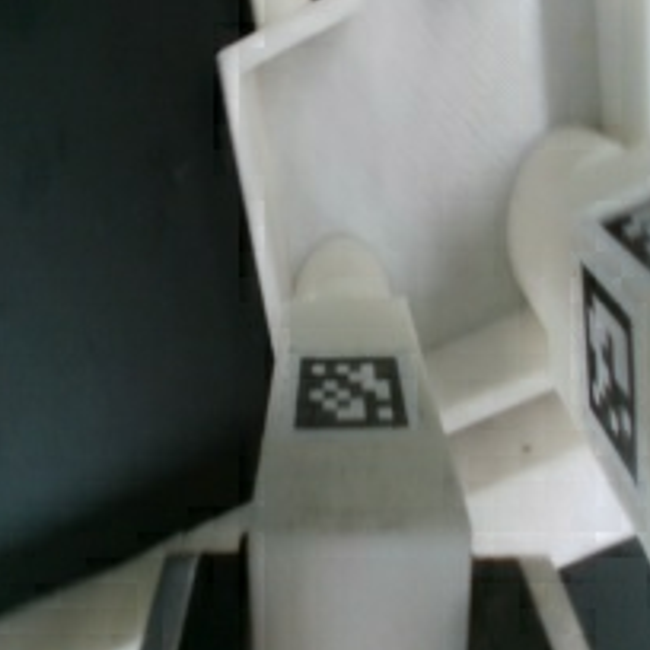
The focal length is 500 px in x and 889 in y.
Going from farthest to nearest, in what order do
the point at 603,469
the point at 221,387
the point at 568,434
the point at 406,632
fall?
the point at 221,387
the point at 568,434
the point at 603,469
the point at 406,632

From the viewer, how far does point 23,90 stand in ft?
0.49

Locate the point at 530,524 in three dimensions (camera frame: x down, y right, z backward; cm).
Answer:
(3.1, 5.7, -14.1)

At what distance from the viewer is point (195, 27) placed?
14.5 cm

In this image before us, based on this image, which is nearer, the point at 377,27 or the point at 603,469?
the point at 603,469

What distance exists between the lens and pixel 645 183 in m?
0.10

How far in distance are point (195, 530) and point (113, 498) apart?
0.096 ft

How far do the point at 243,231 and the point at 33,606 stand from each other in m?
0.12

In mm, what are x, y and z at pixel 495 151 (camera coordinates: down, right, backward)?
(-29, 50, -148)

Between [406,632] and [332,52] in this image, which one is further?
[332,52]

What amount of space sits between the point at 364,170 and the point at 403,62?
0.02 meters

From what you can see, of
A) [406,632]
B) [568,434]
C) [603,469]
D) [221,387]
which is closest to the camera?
[406,632]

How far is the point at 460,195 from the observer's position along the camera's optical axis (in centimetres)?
15.1

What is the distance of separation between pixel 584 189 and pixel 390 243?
5.6 cm

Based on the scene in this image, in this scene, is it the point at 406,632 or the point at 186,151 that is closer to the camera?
the point at 406,632

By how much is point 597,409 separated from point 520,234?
4.1 cm

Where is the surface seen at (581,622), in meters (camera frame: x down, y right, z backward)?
(0.060, 0.092, -0.183)

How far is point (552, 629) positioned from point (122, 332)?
0.447ft

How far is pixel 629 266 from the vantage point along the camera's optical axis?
90 mm

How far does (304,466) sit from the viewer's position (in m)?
0.07

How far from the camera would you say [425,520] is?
0.229 feet

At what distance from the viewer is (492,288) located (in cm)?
15.6

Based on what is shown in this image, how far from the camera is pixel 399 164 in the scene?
14.9 centimetres
